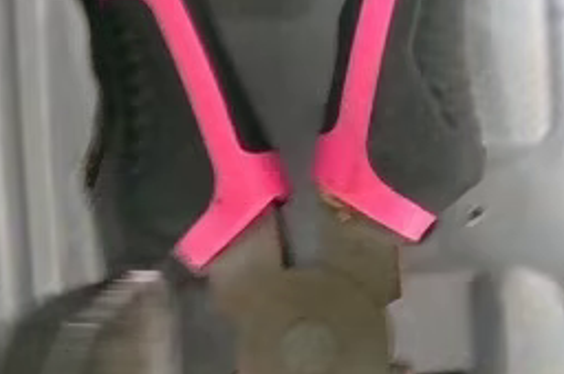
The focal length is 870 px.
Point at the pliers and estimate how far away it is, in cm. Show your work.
Pixel: (188, 179)
Edge pixels: (102, 201), (482, 173)
Span in the image = sqrt((482 - 102)^2 + (201 - 173)^2) = 381 px
Physical span ≈ 5.0 cm
Distance = focal length * physical span / span in the image = 870 * 5.0 / 381 = 11.4 cm
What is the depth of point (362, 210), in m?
0.111
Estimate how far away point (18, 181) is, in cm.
11.0
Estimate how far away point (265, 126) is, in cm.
12.3
